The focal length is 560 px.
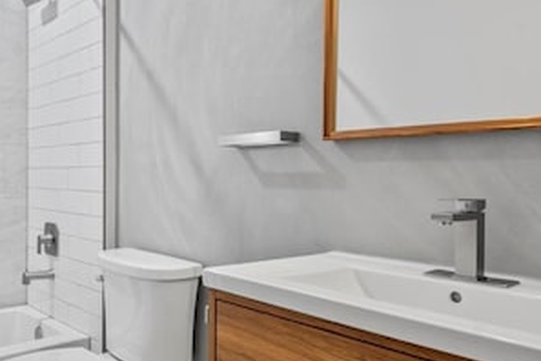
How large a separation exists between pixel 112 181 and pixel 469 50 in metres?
1.58

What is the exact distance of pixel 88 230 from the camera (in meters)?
2.57

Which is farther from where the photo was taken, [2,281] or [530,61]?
[2,281]

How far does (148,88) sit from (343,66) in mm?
960

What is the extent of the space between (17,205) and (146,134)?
3.97 ft

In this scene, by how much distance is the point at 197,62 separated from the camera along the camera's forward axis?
2.08 meters

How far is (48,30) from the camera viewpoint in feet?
9.34

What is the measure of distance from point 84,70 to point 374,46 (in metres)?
1.53

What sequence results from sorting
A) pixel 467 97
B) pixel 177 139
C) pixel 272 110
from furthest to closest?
pixel 177 139, pixel 272 110, pixel 467 97

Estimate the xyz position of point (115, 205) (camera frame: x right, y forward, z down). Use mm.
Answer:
(-709, 2472, 112)

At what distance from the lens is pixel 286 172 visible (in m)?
1.80

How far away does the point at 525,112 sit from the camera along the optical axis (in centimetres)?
134

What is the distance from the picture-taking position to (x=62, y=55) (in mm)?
2739

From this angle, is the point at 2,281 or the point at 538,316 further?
the point at 2,281

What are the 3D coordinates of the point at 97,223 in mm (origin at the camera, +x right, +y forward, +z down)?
(-805, 2500, 199)

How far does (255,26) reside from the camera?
1877 mm

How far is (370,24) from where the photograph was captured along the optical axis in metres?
1.61

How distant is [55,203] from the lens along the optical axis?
111 inches

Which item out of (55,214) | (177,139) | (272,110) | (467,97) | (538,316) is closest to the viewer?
(538,316)

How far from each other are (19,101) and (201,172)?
61.4 inches

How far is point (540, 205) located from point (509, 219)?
0.07 metres

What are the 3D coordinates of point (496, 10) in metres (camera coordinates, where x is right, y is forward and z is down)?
(0.50, 1.41, -0.39)
